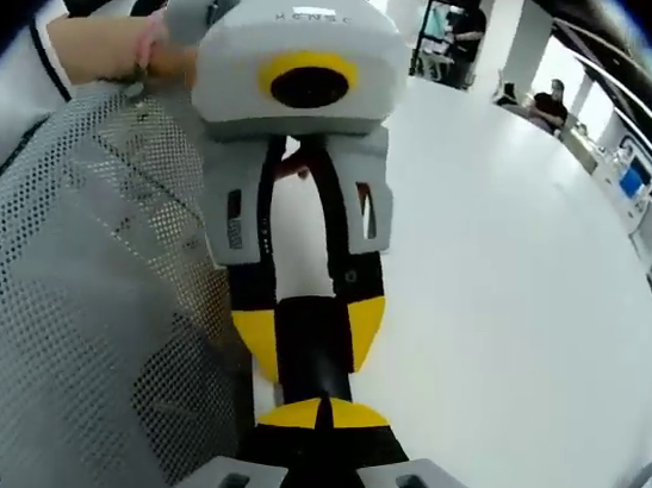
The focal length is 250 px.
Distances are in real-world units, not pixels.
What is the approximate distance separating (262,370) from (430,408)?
111 mm

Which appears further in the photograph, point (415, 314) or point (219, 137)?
point (415, 314)

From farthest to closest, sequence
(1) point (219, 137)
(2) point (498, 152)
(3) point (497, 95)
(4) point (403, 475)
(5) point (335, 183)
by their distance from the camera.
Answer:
(3) point (497, 95)
(2) point (498, 152)
(5) point (335, 183)
(1) point (219, 137)
(4) point (403, 475)

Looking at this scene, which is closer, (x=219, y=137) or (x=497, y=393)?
(x=219, y=137)

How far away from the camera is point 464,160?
31.3 cm

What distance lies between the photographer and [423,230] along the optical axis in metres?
0.216

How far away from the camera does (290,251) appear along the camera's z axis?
188 mm

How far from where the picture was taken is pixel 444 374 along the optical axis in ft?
0.461

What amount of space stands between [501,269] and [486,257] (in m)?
0.020

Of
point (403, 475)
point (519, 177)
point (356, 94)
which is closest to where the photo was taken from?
point (403, 475)

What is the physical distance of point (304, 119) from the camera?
87 mm

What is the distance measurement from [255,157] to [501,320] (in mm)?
214

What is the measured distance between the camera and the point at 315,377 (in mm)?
122

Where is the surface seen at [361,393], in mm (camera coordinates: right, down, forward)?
(22, 89, 131)

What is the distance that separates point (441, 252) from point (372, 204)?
11.8cm

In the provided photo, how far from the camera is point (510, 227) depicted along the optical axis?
0.239 meters

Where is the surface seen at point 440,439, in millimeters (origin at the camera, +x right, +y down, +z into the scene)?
(76, 122, 112)

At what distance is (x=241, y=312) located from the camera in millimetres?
120

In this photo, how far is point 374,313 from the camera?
133 millimetres

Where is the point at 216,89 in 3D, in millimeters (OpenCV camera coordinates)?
(-32, -48, 61)

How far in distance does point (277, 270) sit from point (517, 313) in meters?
0.213

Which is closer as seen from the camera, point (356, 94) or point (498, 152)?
point (356, 94)

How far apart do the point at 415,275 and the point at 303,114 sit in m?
0.148
